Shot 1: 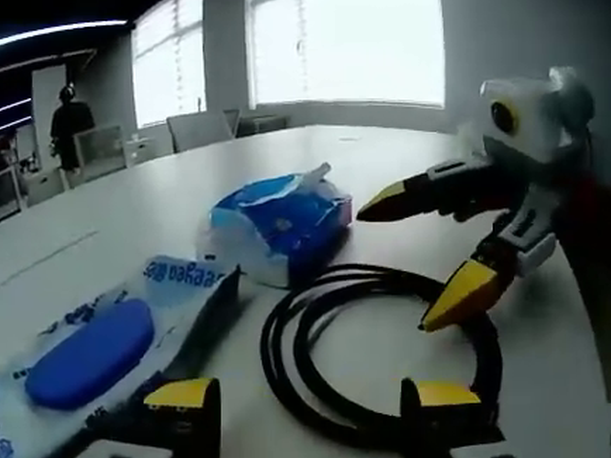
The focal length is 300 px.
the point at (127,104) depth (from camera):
3810 millimeters
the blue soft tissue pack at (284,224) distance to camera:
245 millimeters
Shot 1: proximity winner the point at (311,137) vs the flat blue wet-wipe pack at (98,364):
the flat blue wet-wipe pack at (98,364)
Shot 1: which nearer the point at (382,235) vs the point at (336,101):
the point at (382,235)
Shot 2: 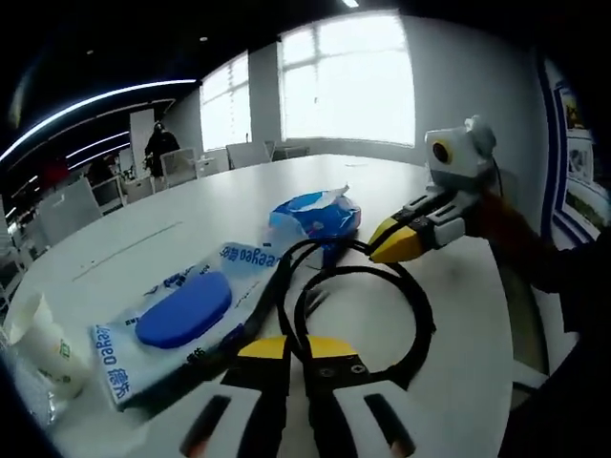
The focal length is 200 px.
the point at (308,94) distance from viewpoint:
2110 millimeters
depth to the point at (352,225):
283 millimeters
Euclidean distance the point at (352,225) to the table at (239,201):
315 millimeters
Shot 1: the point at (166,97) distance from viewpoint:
3384 millimeters
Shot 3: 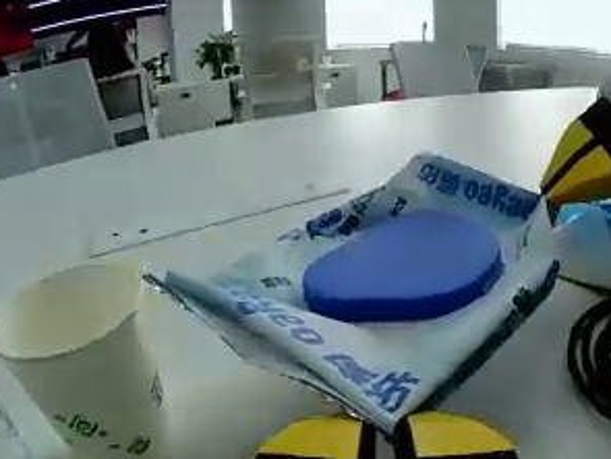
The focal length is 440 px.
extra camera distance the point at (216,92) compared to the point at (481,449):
2788 millimeters
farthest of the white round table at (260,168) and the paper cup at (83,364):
the white round table
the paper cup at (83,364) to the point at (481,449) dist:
131 millimeters
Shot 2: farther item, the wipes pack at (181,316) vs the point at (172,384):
the wipes pack at (181,316)
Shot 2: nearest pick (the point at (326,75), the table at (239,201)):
the table at (239,201)
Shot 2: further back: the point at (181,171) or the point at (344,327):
the point at (181,171)
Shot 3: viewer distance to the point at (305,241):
218 millimeters
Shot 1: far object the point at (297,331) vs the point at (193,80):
the point at (193,80)
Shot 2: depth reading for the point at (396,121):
1682 millimeters
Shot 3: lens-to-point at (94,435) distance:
151 millimeters
